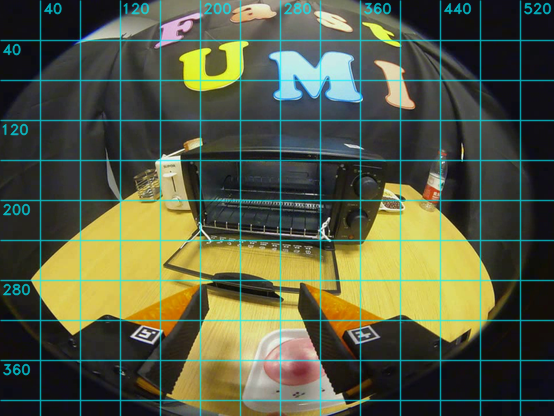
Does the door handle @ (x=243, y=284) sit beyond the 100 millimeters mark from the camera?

yes

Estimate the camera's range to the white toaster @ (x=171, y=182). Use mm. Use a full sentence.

The distance from the camera to the white toaster @ (x=171, y=182) is 407 millimeters.

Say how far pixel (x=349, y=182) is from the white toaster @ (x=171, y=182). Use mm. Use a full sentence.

Measured in 3D, the distance from pixel (x=349, y=182) to the white toaster @ (x=171, y=182) is 398 millimeters.

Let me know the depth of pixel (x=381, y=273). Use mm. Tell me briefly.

Measured from the camera, pixel (x=381, y=273) is 274 millimeters away.

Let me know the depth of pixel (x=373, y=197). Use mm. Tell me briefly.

From the lens, pixel (x=373, y=197) is about 269 millimeters away.

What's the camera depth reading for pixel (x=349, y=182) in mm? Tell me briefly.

The z-distance from the camera to pixel (x=349, y=182) is 266 millimeters.

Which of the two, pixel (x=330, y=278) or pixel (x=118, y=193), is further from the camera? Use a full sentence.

When pixel (x=330, y=278) and pixel (x=118, y=193) are compared by camera distance, the farther is pixel (x=118, y=193).

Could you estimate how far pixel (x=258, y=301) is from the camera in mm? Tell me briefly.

The distance between the lens and pixel (x=258, y=301) is 233 millimeters.

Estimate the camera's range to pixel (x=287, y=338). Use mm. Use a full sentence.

From the look of it, pixel (x=287, y=338) is 175 millimeters from the camera.

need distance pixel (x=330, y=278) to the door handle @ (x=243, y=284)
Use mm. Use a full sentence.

As the crow flies, pixel (x=330, y=278) to the door handle @ (x=243, y=284) is 144 millimeters.

